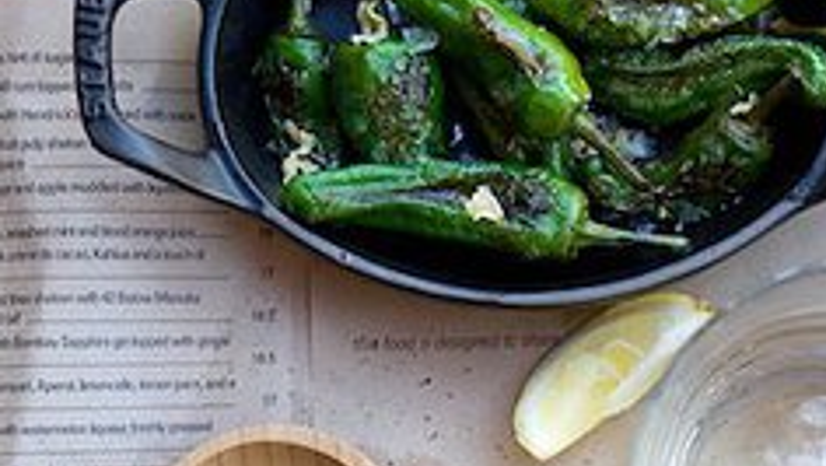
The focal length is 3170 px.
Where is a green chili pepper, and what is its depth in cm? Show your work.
Position in the image: (460, 208)
Edges: (285, 187), (684, 240)
Size in the image = sqrt((684 - 285)^2 + (240 - 187)^2) = 403 px
Physical size: about 8.9 cm
Distance = focal length * physical size / size in the image = 3170 * 8.9 / 403 = 70.0 cm
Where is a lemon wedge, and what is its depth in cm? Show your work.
Position in the image: (603, 369)
Edges: (519, 439), (698, 299)
Size in the image = sqrt((698 - 519)^2 + (439 - 299)^2) = 227 px
Physical size: about 5.1 cm
Distance = focal length * physical size / size in the image = 3170 * 5.1 / 227 = 71.2 cm
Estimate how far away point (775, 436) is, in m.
0.715
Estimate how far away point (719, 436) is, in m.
0.716
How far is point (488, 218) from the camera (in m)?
0.705
